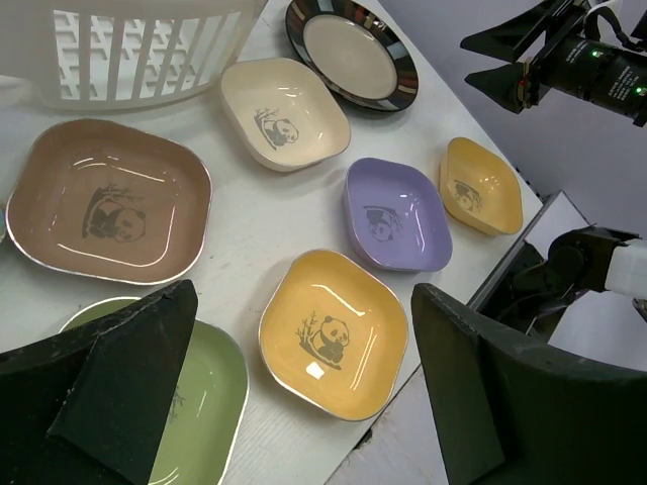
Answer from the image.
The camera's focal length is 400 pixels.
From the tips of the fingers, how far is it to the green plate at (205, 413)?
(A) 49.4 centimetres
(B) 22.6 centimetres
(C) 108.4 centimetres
(B)
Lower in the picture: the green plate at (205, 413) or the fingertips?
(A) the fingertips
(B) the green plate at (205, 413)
(B)
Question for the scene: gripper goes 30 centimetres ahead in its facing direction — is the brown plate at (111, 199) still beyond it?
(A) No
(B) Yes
(A)
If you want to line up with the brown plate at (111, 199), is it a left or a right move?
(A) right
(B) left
(B)
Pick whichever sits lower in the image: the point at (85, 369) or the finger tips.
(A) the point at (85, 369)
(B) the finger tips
(A)
